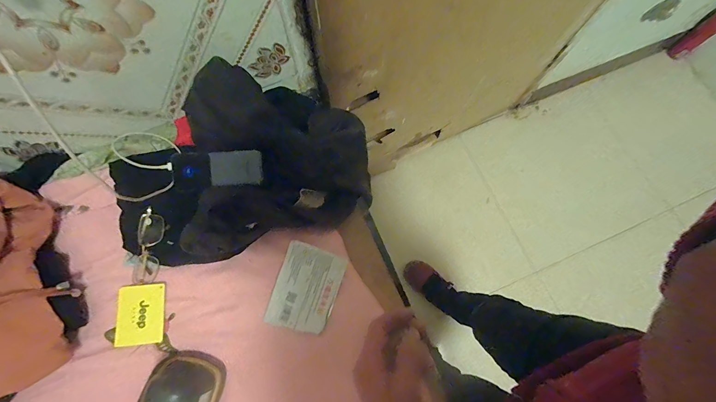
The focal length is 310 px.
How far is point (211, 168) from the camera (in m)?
0.439
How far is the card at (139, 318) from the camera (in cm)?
48.7
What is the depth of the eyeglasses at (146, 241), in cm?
49.4
